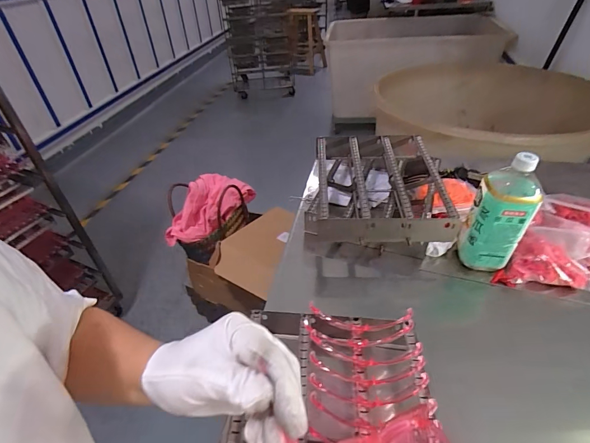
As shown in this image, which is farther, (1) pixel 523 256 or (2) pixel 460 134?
(2) pixel 460 134

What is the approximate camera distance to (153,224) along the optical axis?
2.040 metres

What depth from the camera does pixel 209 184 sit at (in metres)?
1.064

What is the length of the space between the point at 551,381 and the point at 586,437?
0.074 meters

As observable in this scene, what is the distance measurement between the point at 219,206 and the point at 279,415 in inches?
35.11

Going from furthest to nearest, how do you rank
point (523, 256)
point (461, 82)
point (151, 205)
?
point (151, 205) > point (461, 82) > point (523, 256)

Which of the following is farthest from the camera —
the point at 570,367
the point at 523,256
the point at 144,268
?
the point at 144,268

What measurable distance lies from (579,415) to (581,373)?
0.224ft

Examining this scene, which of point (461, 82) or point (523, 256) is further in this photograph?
point (461, 82)

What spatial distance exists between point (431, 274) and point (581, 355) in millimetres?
240

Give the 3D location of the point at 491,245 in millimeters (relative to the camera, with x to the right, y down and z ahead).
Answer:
(346, 43, 612)

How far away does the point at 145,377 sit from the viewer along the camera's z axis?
242 mm

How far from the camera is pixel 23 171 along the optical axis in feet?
3.546

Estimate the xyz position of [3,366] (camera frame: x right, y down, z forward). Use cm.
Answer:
(-19.1, 9.5, 20.9)

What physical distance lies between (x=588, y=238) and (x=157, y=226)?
6.453ft

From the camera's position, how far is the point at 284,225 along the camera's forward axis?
107.7 cm

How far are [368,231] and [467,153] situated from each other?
0.690 metres

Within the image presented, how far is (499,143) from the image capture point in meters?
1.073

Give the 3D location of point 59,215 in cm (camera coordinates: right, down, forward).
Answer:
(-87.1, -2.2, 120.2)

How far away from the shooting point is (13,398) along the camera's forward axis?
0.210m

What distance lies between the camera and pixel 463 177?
0.870 meters

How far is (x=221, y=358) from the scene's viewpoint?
222mm
